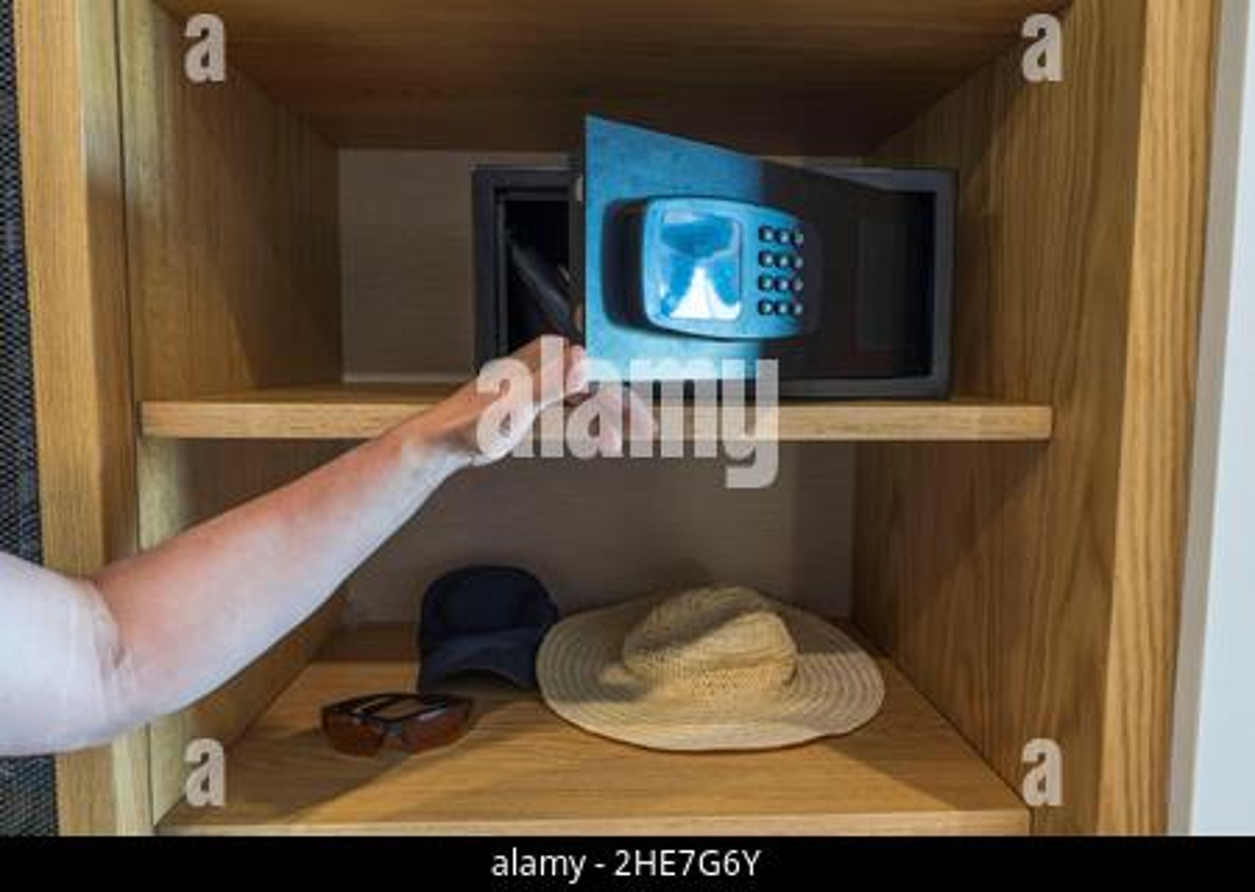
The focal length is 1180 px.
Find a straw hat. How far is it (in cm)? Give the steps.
Position in the image: (706, 673)
Opposite edges: (536, 664), (882, 681)
Apparent size = √((882 - 536)² + (681 - 664)²) = 346 px
Physical size ≈ 35.6 cm
Depth = focal length · physical size / apparent size = 1180 · 35.6 / 346 = 121.4 cm
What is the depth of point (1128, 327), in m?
0.895
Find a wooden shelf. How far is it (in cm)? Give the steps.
Position in the image: (408, 402)
Opposite edges: (140, 411), (1052, 419)
Apparent size = √((1052 - 140)² + (419 - 411)²) = 912 px
Physical size ≈ 73.6 cm
Depth = focal length · physical size / apparent size = 1180 · 73.6 / 912 = 95.2 cm
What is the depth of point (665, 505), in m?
1.516
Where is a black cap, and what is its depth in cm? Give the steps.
Position in the image: (483, 625)
Opposite edges: (419, 650), (550, 600)
Apparent size = √((550 - 419)² + (650 - 600)²) = 140 px
Physical size ≈ 16.4 cm
Depth = focal length · physical size / apparent size = 1180 · 16.4 / 140 = 138.2 cm
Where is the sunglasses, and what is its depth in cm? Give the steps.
Position in the image: (394, 723)
Opposite edges: (324, 728), (469, 717)
Apparent size = √((469 - 324)² + (728 - 717)²) = 145 px
Physical size ≈ 13.7 cm
Depth = focal length · physical size / apparent size = 1180 · 13.7 / 145 = 111.5 cm
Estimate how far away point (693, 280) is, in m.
0.942
